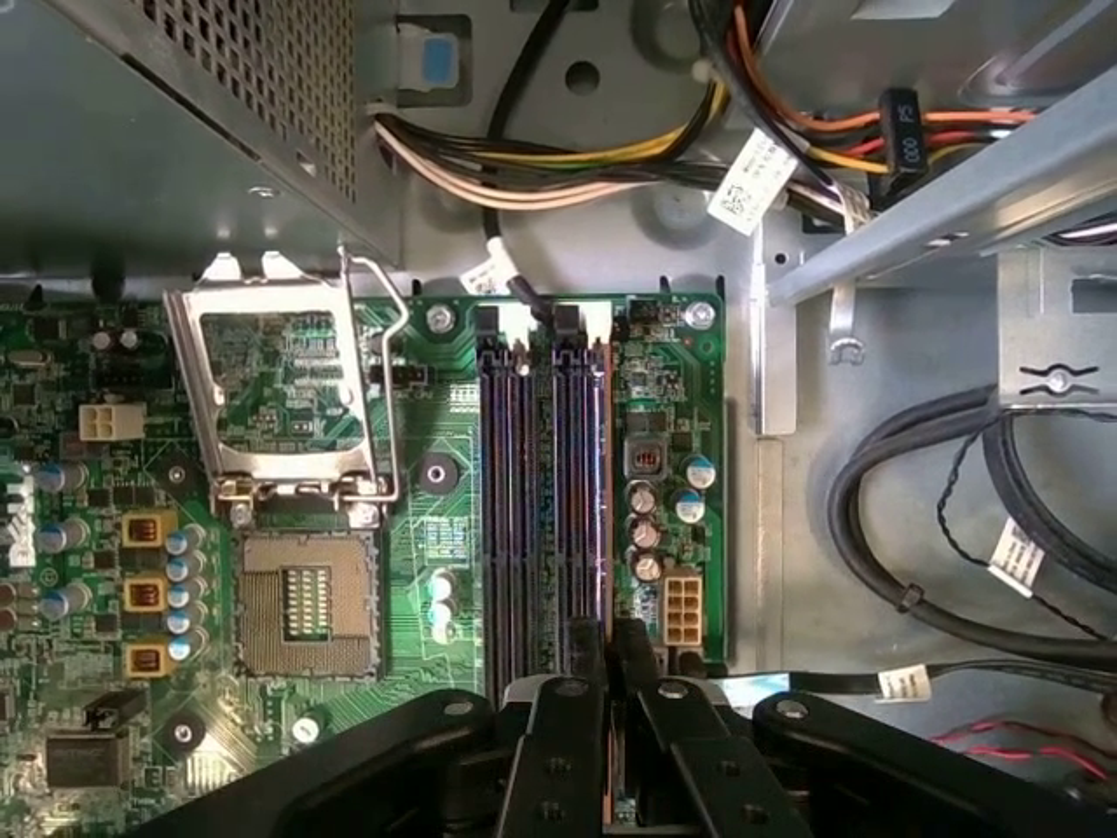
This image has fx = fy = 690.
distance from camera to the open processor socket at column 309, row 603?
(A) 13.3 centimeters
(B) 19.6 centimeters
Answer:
B
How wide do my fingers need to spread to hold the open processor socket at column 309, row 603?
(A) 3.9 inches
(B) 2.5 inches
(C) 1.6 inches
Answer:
C
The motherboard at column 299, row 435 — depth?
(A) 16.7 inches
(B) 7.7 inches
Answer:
B
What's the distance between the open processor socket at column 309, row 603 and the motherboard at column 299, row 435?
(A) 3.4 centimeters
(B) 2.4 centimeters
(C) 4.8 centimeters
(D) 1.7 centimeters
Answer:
C
